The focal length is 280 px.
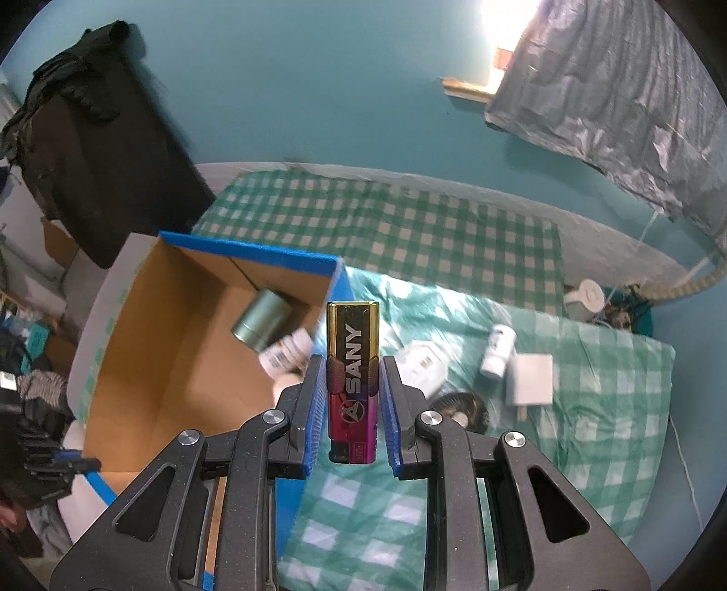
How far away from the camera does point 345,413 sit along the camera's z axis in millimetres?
114

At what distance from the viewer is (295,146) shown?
80.3 centimetres

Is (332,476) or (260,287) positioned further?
(260,287)

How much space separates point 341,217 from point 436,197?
0.29 metres

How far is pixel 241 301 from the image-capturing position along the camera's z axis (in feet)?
1.09

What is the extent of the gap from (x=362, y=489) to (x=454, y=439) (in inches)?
8.62

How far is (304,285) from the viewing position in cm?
26.3

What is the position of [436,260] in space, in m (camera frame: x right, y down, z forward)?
(0.220, -0.089, 0.703)

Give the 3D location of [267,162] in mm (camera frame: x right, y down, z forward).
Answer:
(-307, -478, 910)

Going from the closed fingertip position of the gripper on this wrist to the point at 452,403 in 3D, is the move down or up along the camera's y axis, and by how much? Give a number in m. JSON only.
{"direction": "down", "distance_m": 0.061}

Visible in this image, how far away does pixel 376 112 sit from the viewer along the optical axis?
0.61 meters

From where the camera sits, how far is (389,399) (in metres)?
0.09

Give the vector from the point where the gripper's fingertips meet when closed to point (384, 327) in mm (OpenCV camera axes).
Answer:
(34, -2, 163)

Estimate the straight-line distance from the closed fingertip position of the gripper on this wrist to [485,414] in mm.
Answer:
166

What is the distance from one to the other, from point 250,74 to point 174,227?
2.480 feet

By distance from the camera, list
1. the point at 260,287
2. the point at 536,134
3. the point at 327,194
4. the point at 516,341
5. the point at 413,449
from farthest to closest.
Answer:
the point at 327,194 → the point at 536,134 → the point at 260,287 → the point at 516,341 → the point at 413,449

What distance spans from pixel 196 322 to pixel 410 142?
664 millimetres

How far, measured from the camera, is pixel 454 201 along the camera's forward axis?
75.3 centimetres

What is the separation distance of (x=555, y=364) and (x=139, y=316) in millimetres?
465

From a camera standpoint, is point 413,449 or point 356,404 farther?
point 356,404

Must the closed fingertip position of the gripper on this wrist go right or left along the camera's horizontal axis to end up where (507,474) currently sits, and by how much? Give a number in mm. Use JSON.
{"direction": "right", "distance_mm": 38}

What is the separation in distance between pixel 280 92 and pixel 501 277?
0.78m

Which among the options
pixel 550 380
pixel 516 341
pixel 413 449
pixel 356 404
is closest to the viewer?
pixel 413 449

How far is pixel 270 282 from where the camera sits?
0.29 meters

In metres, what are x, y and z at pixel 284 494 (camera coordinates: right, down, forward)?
(-0.051, 0.153, 0.169)

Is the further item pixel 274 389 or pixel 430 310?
pixel 430 310

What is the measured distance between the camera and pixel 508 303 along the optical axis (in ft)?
2.04
